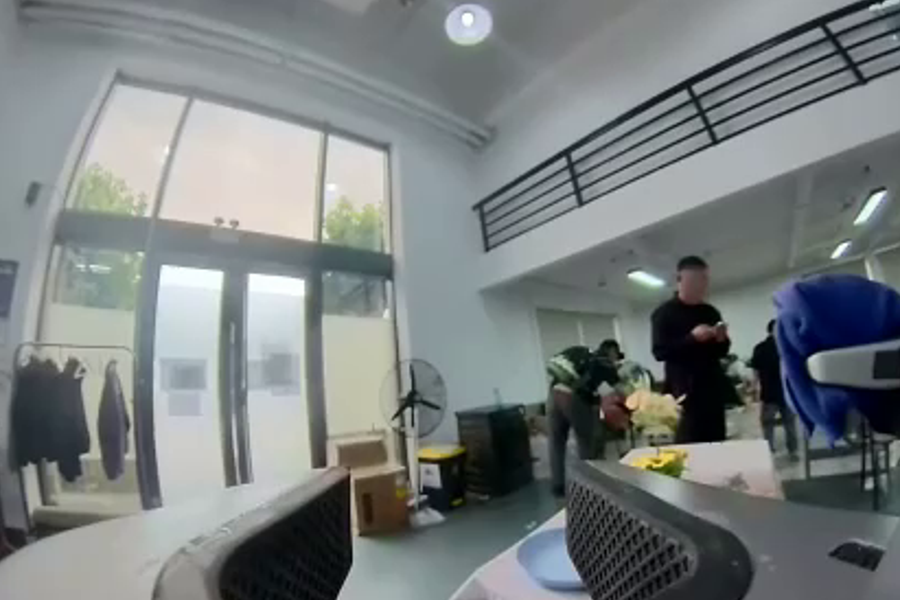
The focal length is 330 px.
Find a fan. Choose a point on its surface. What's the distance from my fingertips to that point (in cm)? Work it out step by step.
Where the fingertips would meet: at (483, 457), depth ≈ 11.0 cm
Fan: at (417, 412), depth ≈ 318.6 cm
Ahead = object depth - fingertip depth = 318.6 - 11.0 = 307.6 cm
Right of the fingertips ≈ -43.9 cm
Down from the fingertips ≈ 101.5 cm
Total distance = √(ahead² + right² + down²) = √(307.6² + (-43.9)² + 101.5²) = 326.9 cm
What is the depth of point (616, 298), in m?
6.927
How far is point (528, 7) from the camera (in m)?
3.396
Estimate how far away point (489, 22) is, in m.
3.005
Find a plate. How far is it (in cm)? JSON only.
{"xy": [544, 555], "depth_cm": 63.3}
